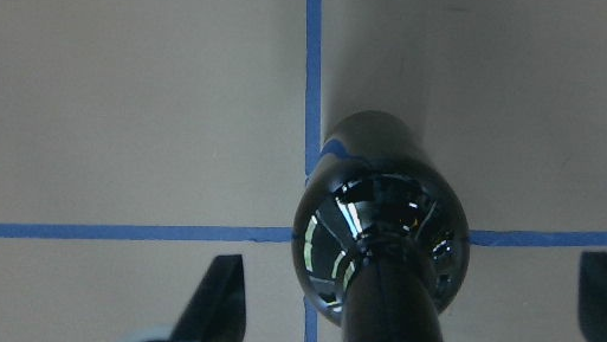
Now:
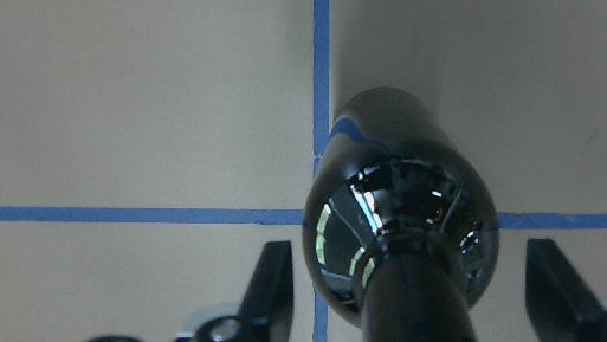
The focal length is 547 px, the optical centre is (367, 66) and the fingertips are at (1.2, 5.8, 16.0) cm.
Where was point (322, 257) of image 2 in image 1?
[310, 265]
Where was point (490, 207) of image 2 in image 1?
[462, 220]
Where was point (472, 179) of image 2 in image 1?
[446, 194]
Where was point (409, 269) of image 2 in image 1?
[385, 272]
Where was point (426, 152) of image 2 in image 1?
[405, 167]
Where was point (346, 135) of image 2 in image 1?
[333, 154]
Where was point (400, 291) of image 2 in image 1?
[376, 291]
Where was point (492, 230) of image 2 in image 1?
[463, 240]
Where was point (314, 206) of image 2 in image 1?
[302, 217]
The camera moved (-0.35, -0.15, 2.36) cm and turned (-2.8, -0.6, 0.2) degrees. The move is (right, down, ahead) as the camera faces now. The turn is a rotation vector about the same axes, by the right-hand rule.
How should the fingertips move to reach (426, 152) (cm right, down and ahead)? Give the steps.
Match in image 1: (405, 167)
Lens distortion: small
Corrected for the turn = (405, 167) rotated by (2.8, 0.6, -0.2) degrees = (411, 140)
Parallax in x = 411 - 426 = -15 px
Pixels from centre = 411 - 367 = 44 px
Depth = (focal length · move right - pixels from centre · move ahead) / parallax = (547 · (-0.35) - 44 · 2.36) / (-15) = (-191.45 - 103.84) / (-15) = -295.29 / (-15) = 19.7 cm
Right of the camera = (x - centre x) · depth / focal length = (426 - 367) · 19.7 / 547 = 2.1 cm
Down from the camera = (y - centre y) · depth / focal length = (152 - 66) · 19.7 / 547 = 3.1 cm
Offset = (right, down, depth) - fingertips = (2.1, 3.1, 19.7) - (1.2, 5.8, 16.0) = (0.9, -2.7, 3.7) cm
Between the fingers? no
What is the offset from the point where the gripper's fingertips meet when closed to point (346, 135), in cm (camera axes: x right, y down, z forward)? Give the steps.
Match in image 1: (333, 154)
Lens distortion: small
Corrected for the turn = (333, 154) rotated by (2.8, 0.6, -0.2) degrees = (339, 127)
Parallax in y = 127 - 135 = -8 px, too small to triangulate
Depth by eye ≈ 23.1 cm
Right of the camera = (x - centre x) · depth / focal length = (346 - 367) · 23.1 / 547 = -0.9 cm
Down from the camera = (y - centre y) · depth / focal length = (135 - 66) · 23.1 / 547 = 2.9 cm
Offset = (right, down, depth) - fingertips = (-0.9, 2.9, 23.1) - (1.2, 5.8, 16.0) = (-2.1, -2.9, 7.1) cm
Between the fingers? no
